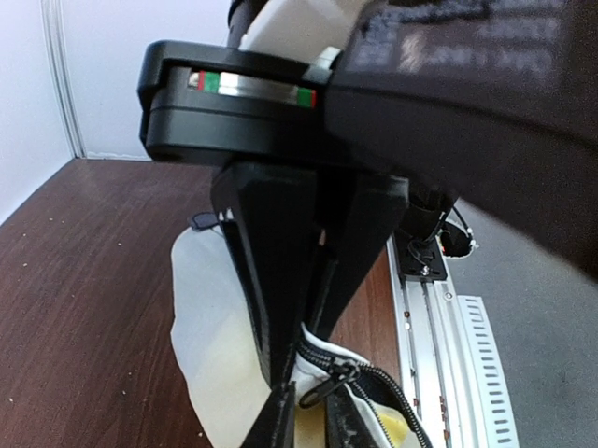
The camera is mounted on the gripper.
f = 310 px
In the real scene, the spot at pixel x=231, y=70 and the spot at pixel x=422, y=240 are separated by 416mm, point to point.
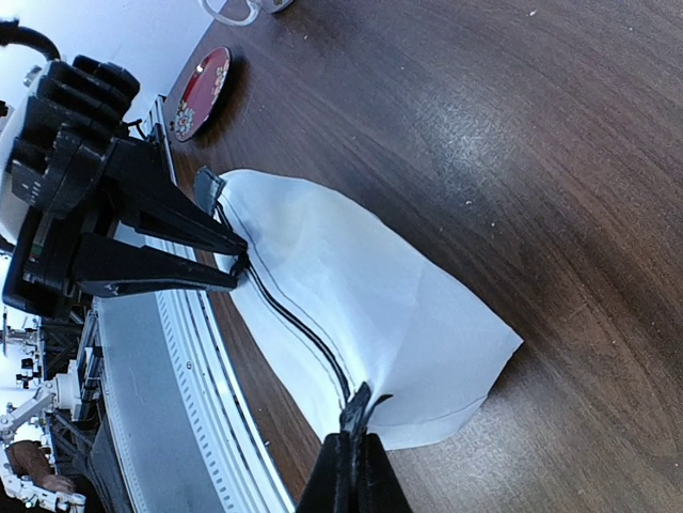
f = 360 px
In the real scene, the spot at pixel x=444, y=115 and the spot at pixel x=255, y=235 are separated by 154mm, point to point.
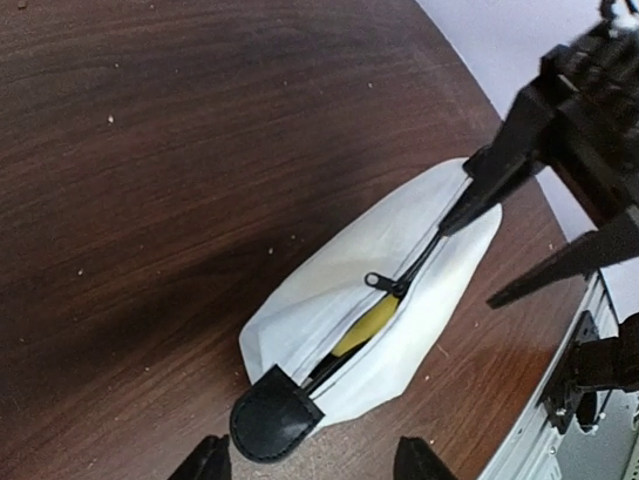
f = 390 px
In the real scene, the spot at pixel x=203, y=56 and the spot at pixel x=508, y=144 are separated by 263mm, point to point.
